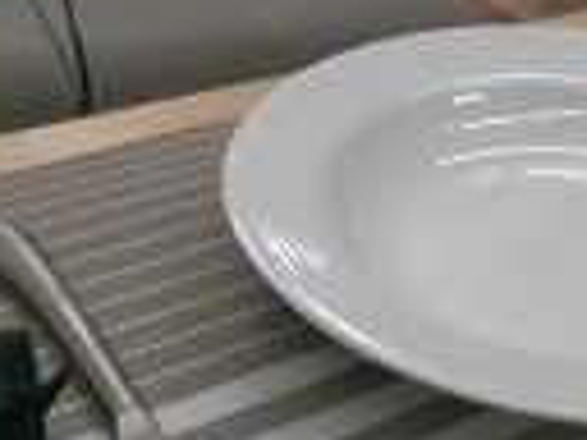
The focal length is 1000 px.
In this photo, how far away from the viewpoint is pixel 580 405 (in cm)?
21.9

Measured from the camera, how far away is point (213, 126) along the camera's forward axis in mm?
412

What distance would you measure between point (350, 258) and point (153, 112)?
20.2 cm

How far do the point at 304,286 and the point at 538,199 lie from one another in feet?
0.40

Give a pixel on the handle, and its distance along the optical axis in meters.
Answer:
(57, 309), 0.305 meters

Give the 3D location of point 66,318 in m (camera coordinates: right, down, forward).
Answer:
(-0.065, 0.030, 0.301)

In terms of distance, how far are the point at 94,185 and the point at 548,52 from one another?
6.85 inches

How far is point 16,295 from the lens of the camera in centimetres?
31.8

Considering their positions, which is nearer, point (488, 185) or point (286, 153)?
point (286, 153)

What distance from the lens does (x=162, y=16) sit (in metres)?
2.33

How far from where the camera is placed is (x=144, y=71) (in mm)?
2113

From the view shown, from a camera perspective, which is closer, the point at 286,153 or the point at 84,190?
the point at 286,153

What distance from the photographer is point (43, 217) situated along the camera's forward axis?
0.35 meters

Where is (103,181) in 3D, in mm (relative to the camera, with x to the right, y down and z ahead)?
(-66, -13, 374)

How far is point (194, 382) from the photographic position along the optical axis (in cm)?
28.0

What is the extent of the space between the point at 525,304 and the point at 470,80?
10.3 centimetres

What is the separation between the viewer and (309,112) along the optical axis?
0.34m
